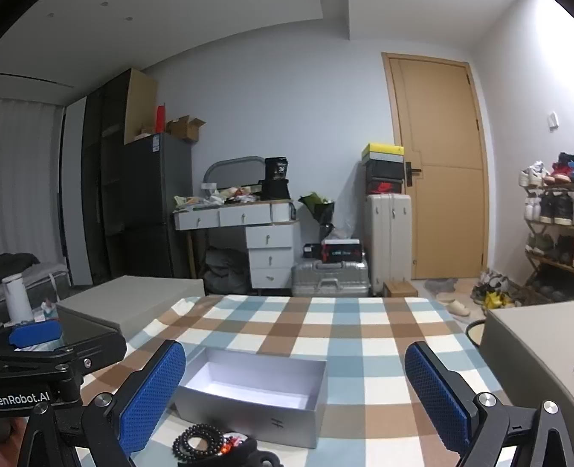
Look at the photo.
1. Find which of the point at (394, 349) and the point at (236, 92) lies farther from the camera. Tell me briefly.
The point at (236, 92), I'd say.
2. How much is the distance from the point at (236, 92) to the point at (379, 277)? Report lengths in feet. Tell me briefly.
6.8 feet
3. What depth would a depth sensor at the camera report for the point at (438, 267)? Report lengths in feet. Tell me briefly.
Around 6.8 feet.
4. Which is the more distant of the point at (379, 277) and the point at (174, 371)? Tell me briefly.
The point at (379, 277).
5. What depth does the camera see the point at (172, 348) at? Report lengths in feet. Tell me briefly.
That's 0.3 feet.
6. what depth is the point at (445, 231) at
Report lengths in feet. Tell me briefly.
6.6 feet from the camera.
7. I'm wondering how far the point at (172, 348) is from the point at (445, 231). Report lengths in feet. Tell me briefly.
About 7.9 feet apart.
